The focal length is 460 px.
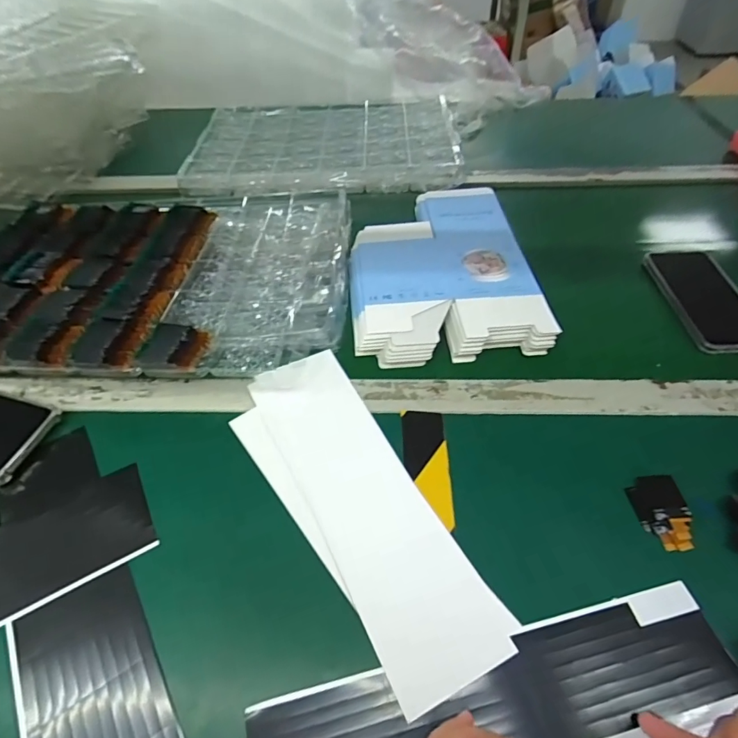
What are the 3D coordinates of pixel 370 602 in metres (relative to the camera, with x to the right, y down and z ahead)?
(0.001, 0.168, 0.328)

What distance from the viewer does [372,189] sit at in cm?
71.0

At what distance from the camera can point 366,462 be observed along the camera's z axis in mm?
402

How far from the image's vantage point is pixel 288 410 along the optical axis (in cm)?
44.0

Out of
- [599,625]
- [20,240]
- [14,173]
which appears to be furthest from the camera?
[14,173]

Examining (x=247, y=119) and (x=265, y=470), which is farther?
(x=247, y=119)

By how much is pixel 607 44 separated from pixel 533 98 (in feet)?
4.60

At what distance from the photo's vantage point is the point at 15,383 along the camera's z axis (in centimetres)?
47.6

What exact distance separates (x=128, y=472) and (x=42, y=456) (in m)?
0.09

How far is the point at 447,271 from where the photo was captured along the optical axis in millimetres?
560

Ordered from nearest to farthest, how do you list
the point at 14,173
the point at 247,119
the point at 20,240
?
1. the point at 20,240
2. the point at 14,173
3. the point at 247,119

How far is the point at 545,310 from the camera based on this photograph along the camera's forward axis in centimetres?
50.5

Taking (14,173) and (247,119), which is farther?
(247,119)

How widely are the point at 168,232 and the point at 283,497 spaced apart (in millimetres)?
398

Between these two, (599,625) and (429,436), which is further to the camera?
(429,436)

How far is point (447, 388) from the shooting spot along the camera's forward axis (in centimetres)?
45.6

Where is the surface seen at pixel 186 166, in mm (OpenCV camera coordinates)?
(-287, -319, 718)

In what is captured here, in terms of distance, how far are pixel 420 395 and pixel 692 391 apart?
26.5 centimetres

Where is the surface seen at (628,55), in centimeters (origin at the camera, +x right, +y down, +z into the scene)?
(94.6, -114.1, 166.4)

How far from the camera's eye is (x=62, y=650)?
395 mm

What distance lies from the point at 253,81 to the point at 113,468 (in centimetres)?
86.4

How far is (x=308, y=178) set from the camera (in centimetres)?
68.7
